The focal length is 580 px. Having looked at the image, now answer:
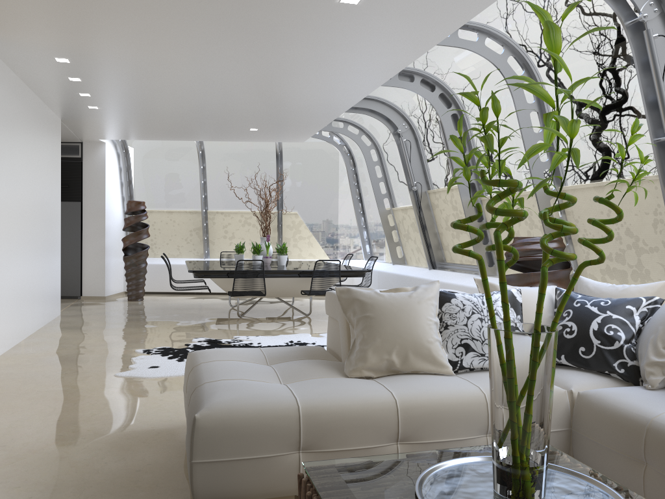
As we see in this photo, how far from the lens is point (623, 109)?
4.81 m

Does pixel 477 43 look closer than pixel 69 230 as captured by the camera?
Yes

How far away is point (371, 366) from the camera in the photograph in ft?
9.87

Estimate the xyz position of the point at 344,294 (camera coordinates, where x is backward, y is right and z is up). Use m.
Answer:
(-3.30, 0.07, -0.26)

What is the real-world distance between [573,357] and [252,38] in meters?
3.60

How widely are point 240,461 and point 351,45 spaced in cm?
384

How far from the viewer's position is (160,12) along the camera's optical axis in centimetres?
440

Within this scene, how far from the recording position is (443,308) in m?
3.28

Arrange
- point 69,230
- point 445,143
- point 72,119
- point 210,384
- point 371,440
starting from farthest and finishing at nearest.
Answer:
point 69,230
point 72,119
point 445,143
point 210,384
point 371,440

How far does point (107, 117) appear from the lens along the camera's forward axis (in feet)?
27.4

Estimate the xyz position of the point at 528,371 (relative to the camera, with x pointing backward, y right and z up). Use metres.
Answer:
(-1.63, 0.55, -0.35)

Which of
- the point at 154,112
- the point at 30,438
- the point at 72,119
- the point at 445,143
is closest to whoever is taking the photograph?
the point at 30,438

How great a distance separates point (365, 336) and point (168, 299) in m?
8.46

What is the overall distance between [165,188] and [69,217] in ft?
6.43

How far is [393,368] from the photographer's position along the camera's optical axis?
3.03 meters

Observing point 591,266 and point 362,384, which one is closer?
point 362,384

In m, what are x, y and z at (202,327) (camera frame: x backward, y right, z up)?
(-7.54, -1.70, -1.02)

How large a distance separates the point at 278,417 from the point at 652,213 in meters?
3.79

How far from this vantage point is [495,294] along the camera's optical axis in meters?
3.33

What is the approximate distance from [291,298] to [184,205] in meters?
2.99

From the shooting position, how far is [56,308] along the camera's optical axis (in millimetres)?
8304

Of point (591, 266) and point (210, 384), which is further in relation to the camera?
point (591, 266)

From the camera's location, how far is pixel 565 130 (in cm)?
155
